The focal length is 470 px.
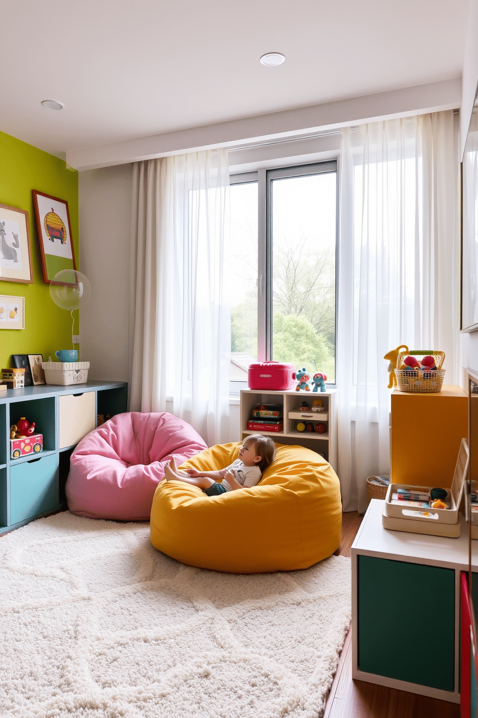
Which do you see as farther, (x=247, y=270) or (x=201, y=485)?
(x=247, y=270)

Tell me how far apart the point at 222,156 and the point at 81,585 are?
290 centimetres

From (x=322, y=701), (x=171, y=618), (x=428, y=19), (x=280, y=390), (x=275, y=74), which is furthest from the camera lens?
(x=280, y=390)

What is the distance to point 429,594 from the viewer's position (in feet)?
4.70

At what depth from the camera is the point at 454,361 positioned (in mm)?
2826

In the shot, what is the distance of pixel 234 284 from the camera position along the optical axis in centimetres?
369

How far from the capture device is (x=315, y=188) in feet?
11.4

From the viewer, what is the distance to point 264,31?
2271 mm

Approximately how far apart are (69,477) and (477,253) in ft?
8.80

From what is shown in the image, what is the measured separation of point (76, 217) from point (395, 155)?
8.61ft

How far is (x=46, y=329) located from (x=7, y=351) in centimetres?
42

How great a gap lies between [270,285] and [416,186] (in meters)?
1.20

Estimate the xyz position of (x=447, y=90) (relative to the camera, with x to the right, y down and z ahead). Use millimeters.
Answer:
(1190, -1532, 2705)

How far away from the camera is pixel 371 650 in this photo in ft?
4.93

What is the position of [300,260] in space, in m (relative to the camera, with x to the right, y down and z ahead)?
(0.46, -0.73, 3.52)

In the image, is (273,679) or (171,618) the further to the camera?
(171,618)

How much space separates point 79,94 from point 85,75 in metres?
0.23

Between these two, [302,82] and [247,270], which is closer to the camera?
[302,82]

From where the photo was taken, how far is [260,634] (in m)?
1.74

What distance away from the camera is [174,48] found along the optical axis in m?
2.41

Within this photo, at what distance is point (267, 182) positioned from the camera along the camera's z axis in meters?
3.60

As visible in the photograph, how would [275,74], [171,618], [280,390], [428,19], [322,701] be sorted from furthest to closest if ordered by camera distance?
[280,390]
[275,74]
[428,19]
[171,618]
[322,701]

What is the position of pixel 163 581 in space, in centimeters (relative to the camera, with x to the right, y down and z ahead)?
(-34, 99, 212)
